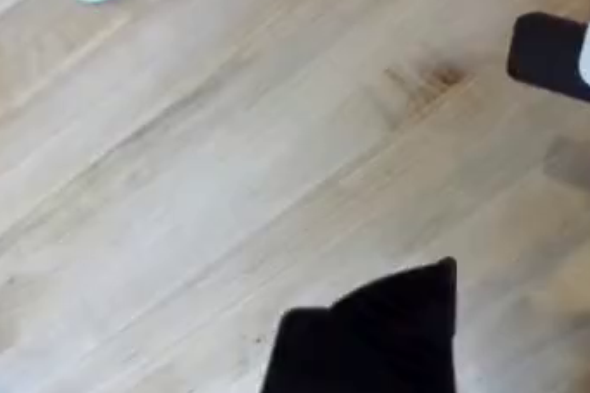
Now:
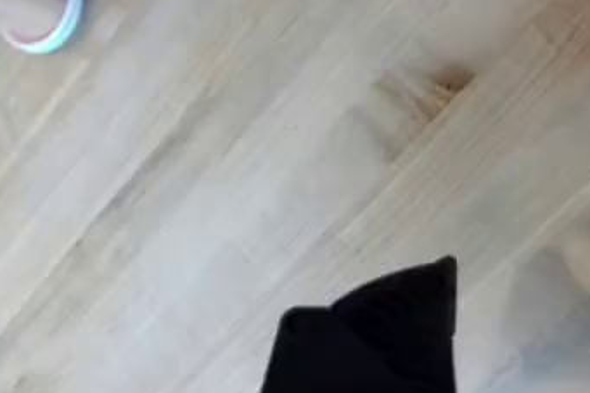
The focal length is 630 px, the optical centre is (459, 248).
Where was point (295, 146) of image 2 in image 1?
[311, 108]
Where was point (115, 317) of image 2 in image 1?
[120, 231]
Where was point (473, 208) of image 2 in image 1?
[452, 172]
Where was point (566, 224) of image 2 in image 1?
[522, 191]
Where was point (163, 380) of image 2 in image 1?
[159, 288]
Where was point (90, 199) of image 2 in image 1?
[114, 129]
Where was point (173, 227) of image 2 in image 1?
[191, 161]
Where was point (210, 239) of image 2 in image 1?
[224, 174]
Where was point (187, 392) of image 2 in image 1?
[181, 300]
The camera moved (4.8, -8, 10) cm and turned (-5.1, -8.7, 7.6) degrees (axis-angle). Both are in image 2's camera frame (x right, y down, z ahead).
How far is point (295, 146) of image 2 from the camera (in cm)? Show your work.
Match in image 1: (311, 108)
Lens distortion: small
Without the rotation = (311, 108) rotated by (5.1, 8.7, -7.6) degrees = (386, 67)
Shift in x = 386 - 295 = 91 px
Pixels from centre = 386 - 459 = -73 px
Depth = (focal length · move right - pixels from centre · move ahead) / shift = (630 · 4.8 - (-73) · 10) / 91 = (3024 - (-730)) / 91 = 3754 / 91 = 41.3 cm
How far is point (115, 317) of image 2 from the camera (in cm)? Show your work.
Match in image 1: (120, 231)
Lens distortion: small
Without the rotation = (120, 231) rotated by (5.1, 8.7, -7.6) degrees = (231, 214)
Shift in x = 231 - 115 = 116 px
Pixels from centre = 231 - 459 = -228 px
Depth = (focal length · move right - pixels from centre · move ahead) / shift = (630 · 4.8 - (-228) · 10) / 116 = (3024 - (-2280)) / 116 = 5304 / 116 = 45.7 cm
